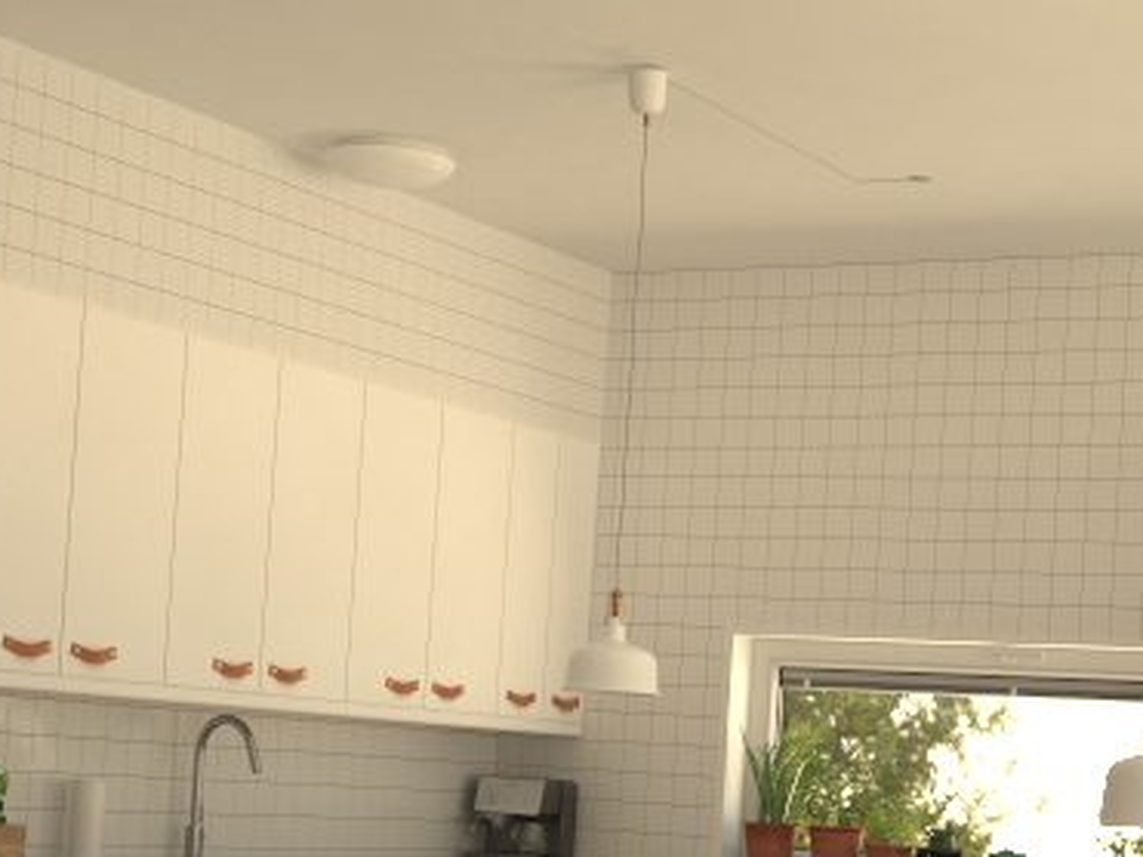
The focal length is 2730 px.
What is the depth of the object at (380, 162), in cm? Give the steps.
Edges: (324, 149), (454, 171)
Real span ≈ 35.6 cm
Span in pixels = sqrt((454 - 324)^2 + (171 - 149)^2) = 132 px
Distance from the camera = focal length * real span / span in pixels = 2730 * 35.6 / 132 = 736.3 cm
